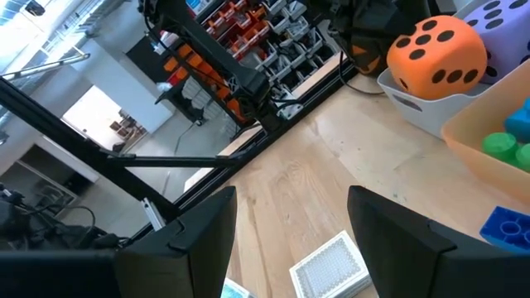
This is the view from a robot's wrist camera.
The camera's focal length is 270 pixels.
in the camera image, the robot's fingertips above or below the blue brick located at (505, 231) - above
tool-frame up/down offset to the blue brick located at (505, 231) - 0.091 metres down
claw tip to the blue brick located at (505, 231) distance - 0.237 metres
